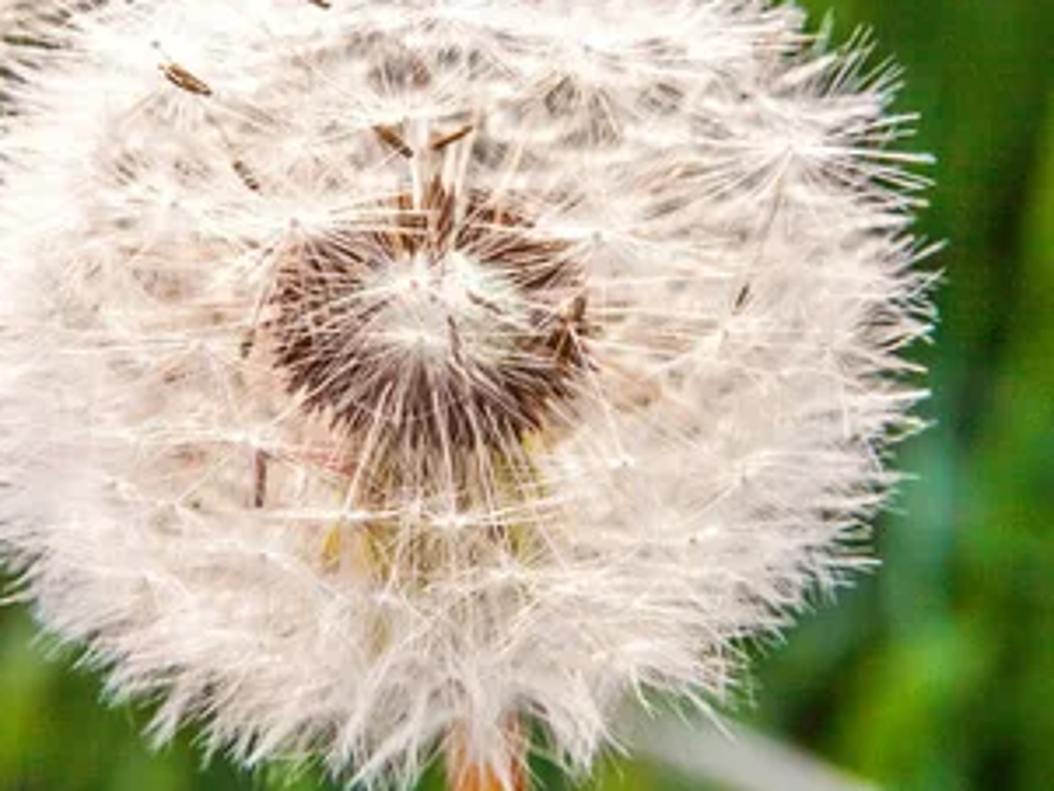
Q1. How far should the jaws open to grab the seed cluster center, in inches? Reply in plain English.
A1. Edge to edge, the seed cluster center spans 0.5 in.

